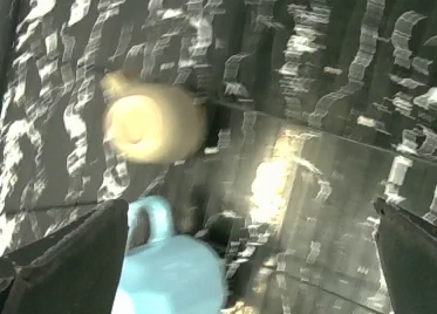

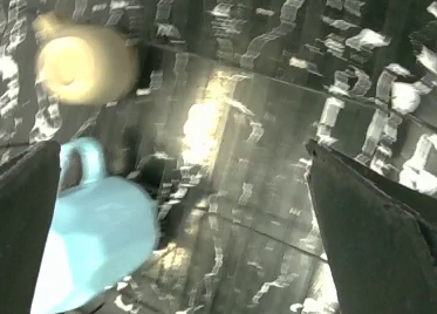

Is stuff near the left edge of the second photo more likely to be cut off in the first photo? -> no
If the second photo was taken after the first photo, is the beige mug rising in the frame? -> yes
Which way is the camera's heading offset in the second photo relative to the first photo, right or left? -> right
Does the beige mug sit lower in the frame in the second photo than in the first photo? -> no
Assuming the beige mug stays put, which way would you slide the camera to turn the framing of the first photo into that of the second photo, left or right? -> right
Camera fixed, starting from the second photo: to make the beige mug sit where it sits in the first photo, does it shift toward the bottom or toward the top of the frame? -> toward the bottom
